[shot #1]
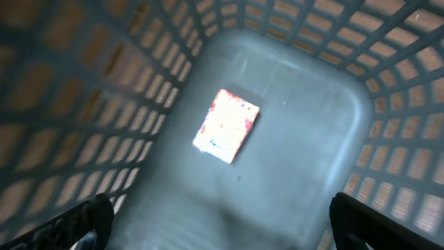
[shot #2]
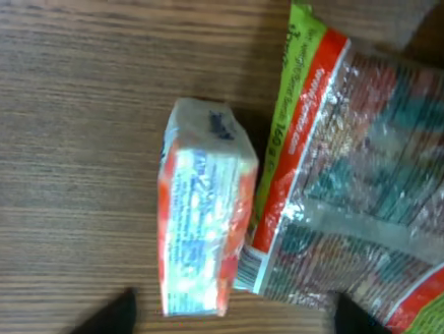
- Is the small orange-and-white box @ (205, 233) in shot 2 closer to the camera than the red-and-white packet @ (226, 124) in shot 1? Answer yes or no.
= yes
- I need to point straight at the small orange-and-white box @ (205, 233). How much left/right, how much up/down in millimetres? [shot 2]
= left by 10, up by 10
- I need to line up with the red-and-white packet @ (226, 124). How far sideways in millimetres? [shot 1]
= right by 5
